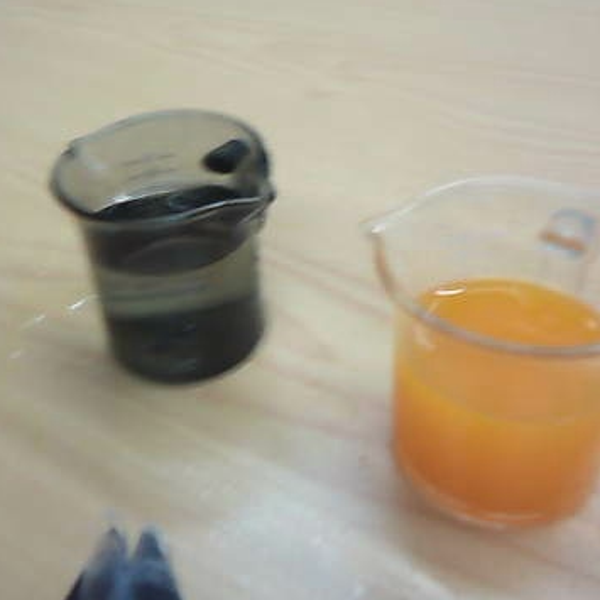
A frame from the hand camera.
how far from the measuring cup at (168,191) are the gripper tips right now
roughly 15.1 cm
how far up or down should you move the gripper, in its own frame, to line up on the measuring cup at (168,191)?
down 2.7 cm
